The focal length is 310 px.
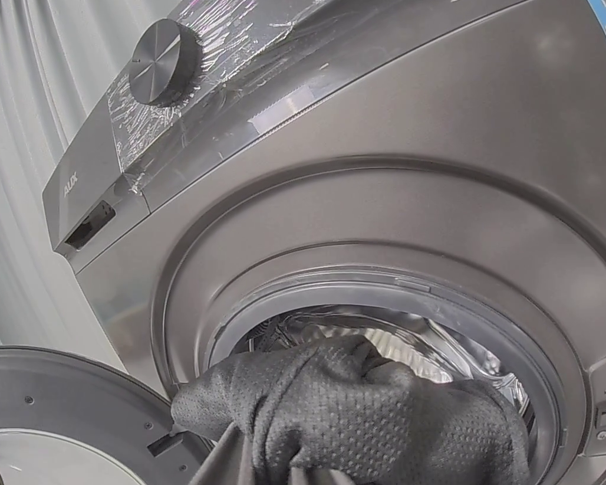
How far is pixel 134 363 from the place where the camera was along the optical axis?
339 millimetres

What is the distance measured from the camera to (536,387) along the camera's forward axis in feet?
0.537

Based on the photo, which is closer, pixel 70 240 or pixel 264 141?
pixel 264 141

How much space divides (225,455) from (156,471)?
32.5 cm

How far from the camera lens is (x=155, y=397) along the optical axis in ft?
0.975

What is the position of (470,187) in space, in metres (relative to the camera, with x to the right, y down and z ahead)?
(0.089, -0.029, 0.153)

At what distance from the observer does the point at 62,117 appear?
38.90 inches

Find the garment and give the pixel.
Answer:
(393, 432)

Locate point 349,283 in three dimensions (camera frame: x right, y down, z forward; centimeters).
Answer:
(3.0, 2.6, 19.5)

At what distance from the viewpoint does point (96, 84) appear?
34.67 inches

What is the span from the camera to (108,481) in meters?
0.240

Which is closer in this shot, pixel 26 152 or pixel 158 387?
pixel 158 387

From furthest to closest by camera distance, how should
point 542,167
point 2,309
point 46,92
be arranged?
point 2,309, point 46,92, point 542,167

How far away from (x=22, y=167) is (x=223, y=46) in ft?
5.944

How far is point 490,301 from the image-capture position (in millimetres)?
169

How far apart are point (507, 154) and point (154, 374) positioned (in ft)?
1.292

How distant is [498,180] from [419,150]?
0.143 ft

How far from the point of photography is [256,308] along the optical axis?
0.229 m
